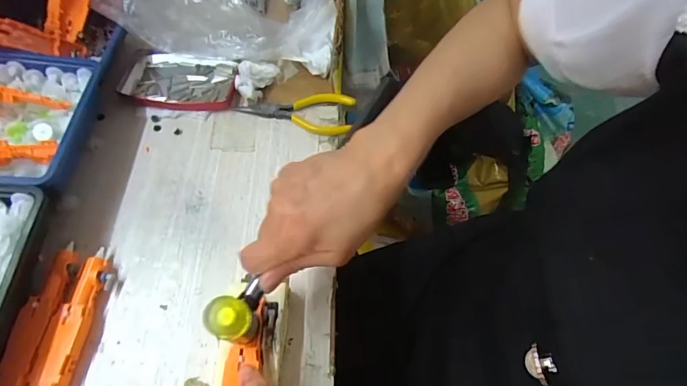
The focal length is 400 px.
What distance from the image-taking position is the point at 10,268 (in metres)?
0.28

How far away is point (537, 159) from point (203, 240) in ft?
2.72

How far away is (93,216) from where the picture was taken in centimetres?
38.1

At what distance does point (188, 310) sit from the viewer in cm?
32.2

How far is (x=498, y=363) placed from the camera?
318 mm

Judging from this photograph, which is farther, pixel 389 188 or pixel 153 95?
pixel 153 95

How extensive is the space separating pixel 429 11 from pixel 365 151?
656mm

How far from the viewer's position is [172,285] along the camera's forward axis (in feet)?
1.09

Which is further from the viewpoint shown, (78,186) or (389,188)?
(78,186)

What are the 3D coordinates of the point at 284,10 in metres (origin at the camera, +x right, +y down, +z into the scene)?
(-0.075, -0.231, 0.507)

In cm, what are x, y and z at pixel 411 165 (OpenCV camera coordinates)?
(4.4, -1.8, 26.1)

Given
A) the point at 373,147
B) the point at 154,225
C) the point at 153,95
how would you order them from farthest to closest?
the point at 153,95 > the point at 154,225 > the point at 373,147

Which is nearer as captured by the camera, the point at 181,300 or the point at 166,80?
the point at 181,300

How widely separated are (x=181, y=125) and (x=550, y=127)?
3.375 ft

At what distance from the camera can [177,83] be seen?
0.45 metres

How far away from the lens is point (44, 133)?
353mm

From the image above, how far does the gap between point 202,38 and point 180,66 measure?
0.162 feet

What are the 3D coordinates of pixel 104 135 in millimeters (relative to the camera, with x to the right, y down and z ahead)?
(-247, -60, 415)

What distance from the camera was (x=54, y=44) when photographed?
0.41m

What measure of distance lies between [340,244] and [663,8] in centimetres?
19.9

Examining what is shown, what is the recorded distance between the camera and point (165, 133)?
41.4 centimetres

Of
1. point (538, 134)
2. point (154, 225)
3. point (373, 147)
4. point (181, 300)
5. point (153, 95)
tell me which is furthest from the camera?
point (538, 134)

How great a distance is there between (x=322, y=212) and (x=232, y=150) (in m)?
0.20
